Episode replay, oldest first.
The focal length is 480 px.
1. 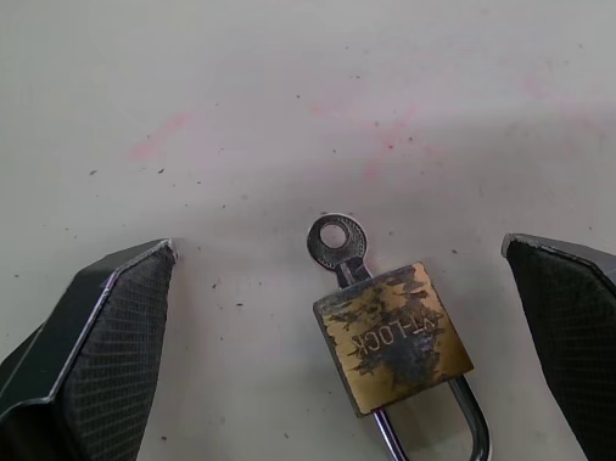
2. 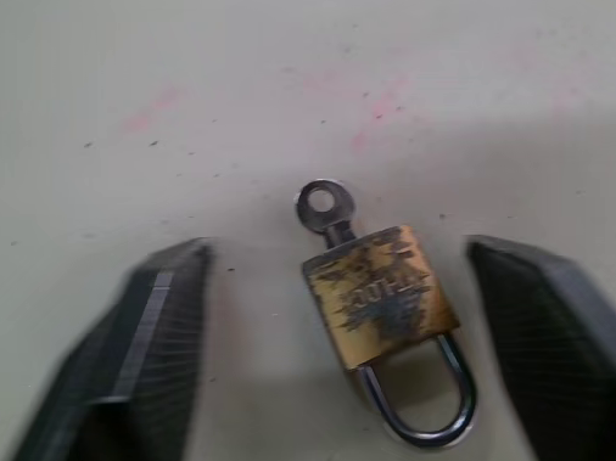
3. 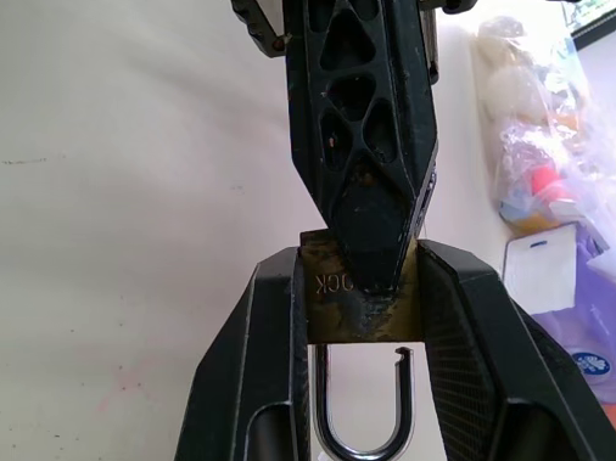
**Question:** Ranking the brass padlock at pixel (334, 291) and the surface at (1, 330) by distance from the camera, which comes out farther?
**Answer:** the surface at (1, 330)

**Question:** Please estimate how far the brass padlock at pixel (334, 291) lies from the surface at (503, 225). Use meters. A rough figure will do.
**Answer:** roughly 0.35 meters

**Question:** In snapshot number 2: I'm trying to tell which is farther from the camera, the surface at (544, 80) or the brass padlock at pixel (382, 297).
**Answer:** the surface at (544, 80)

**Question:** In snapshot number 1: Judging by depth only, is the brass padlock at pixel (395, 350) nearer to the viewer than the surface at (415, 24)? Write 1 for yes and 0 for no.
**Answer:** 1

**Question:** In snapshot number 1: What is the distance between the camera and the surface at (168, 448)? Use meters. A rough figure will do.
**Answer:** roughly 0.09 meters

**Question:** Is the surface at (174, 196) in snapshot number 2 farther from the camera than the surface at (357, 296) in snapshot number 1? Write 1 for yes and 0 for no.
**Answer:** 1

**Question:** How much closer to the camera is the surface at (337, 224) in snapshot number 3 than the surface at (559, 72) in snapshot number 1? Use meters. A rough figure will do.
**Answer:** 0.04 meters

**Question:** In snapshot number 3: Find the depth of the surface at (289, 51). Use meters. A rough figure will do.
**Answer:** roughly 0.10 meters

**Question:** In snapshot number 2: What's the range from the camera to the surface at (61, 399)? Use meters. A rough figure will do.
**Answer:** roughly 0.06 meters

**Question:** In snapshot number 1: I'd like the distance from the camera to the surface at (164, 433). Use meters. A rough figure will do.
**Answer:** roughly 0.09 meters

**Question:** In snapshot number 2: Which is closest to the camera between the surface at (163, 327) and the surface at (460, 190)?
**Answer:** the surface at (163, 327)

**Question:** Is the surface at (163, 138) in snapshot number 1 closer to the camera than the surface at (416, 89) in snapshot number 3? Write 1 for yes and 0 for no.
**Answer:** 0

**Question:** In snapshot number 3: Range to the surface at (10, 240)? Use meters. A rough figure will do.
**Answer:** roughly 0.14 meters

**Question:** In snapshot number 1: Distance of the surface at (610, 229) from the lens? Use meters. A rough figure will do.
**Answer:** roughly 0.12 meters

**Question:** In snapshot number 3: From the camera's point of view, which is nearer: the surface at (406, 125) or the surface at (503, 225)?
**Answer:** the surface at (406, 125)

